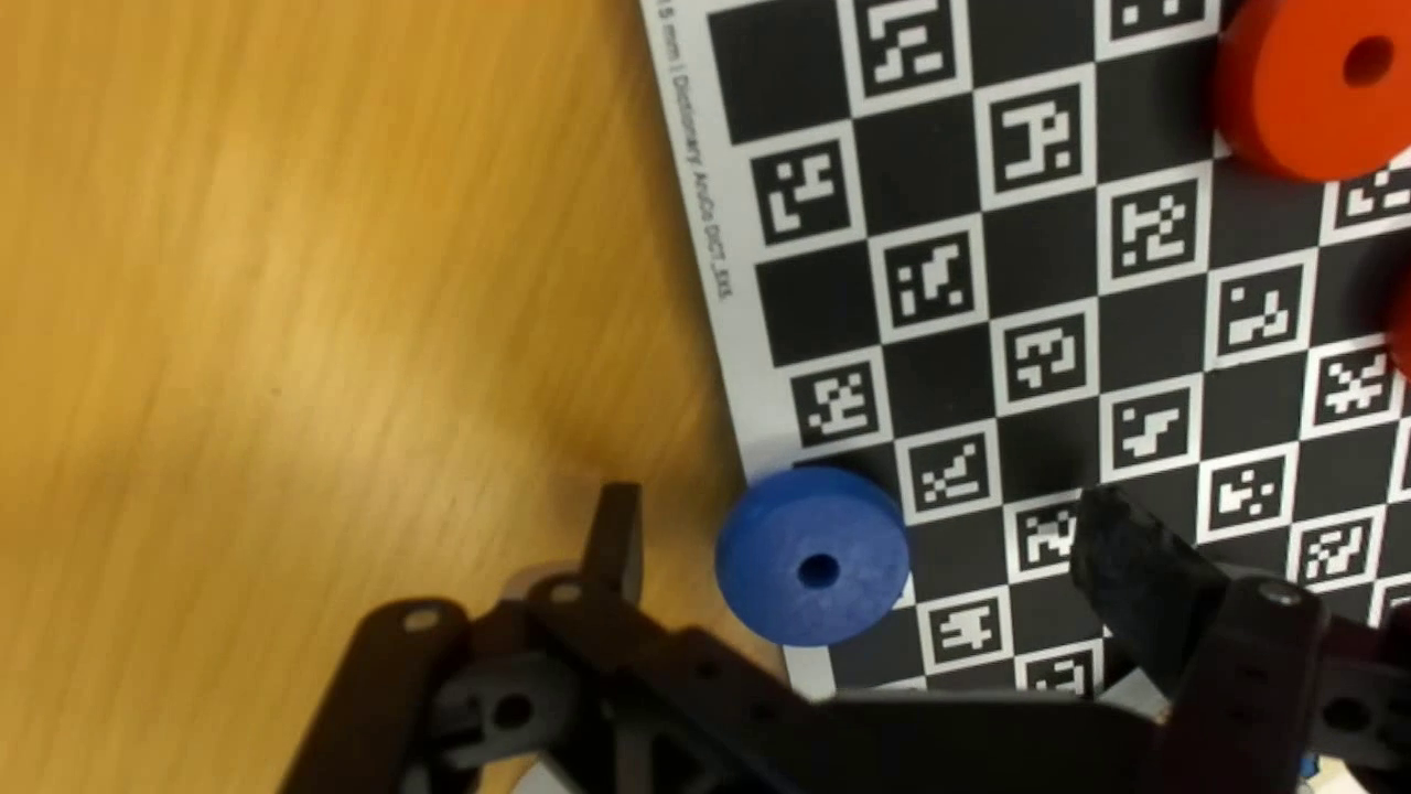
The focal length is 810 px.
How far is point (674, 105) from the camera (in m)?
0.13
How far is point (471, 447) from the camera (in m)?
0.15
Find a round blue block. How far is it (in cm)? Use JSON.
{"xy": [810, 547], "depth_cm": 15.4}
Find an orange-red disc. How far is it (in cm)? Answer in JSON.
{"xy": [1315, 53], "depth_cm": 12.2}
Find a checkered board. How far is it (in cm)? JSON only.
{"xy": [1041, 310], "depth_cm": 14.7}
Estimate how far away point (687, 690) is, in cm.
8.7
